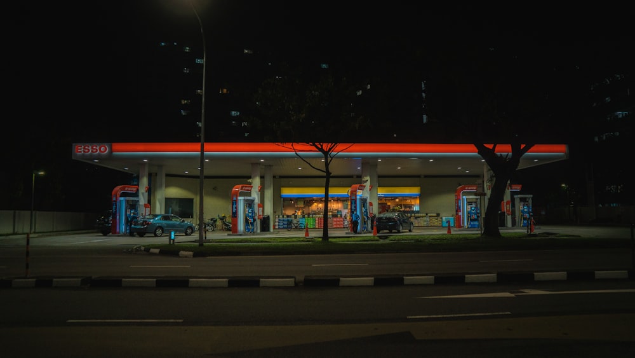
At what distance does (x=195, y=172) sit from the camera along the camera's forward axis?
134ft

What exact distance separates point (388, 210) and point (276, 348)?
39955 mm

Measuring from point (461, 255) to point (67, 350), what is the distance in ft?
42.9

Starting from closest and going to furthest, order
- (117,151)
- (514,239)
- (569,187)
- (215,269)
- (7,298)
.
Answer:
(7,298), (215,269), (514,239), (117,151), (569,187)

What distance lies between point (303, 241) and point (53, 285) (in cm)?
1337

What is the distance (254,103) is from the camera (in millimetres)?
23578

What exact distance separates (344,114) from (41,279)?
15.8 meters

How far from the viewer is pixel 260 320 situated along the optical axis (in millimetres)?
6598

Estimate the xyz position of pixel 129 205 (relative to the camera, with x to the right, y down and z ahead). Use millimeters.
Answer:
(-13032, 1808, 31719)

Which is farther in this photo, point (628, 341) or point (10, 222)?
point (10, 222)

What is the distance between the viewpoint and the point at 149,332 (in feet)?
19.6

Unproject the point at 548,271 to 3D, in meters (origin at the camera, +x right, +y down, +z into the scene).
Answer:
(5.18, 2.08, 10.26)

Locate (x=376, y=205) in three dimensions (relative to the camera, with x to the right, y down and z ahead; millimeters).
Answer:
(4240, 1925, 32969)

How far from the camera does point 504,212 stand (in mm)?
34688

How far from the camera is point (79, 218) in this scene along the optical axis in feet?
141

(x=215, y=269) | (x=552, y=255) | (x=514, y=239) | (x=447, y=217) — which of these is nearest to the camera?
(x=215, y=269)

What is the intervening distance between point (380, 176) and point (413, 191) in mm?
3511

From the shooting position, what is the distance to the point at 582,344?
5227 millimetres

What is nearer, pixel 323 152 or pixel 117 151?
pixel 323 152

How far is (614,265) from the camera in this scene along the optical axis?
1180cm

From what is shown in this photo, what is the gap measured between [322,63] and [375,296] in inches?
742

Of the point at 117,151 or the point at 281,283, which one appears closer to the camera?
the point at 281,283

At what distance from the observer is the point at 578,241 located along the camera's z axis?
19125mm
